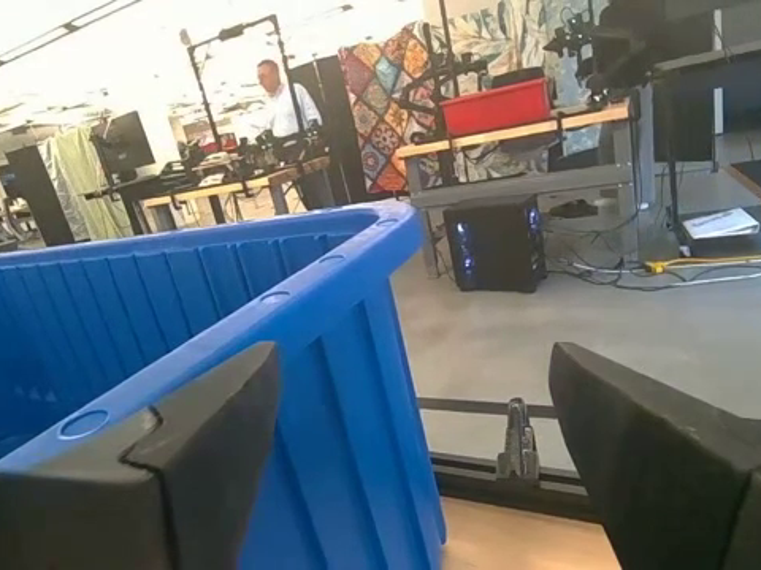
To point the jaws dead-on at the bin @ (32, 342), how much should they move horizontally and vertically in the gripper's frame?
11.6 in to the left, then 5.5 in down.
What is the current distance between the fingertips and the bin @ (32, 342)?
Approx. 17.0 in.
